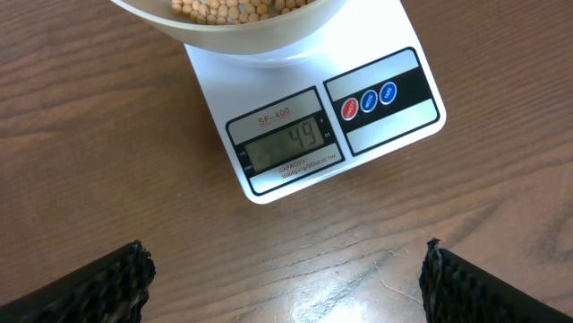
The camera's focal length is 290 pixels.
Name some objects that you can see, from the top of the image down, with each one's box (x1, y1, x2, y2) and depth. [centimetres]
1. white digital kitchen scale: [186, 0, 446, 204]; 19.8 cm
2. white bowl: [111, 0, 346, 54]; 13.0 cm

